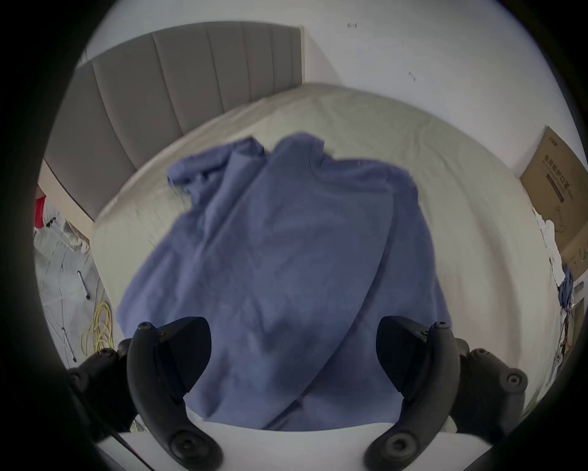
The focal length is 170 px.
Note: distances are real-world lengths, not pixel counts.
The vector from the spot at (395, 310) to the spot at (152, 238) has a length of 30.7cm.
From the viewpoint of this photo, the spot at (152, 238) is 19.0cm away.
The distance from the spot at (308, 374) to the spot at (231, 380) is 6.5cm.
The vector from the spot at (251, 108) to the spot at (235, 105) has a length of 8.3cm.
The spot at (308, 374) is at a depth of 11.1cm.
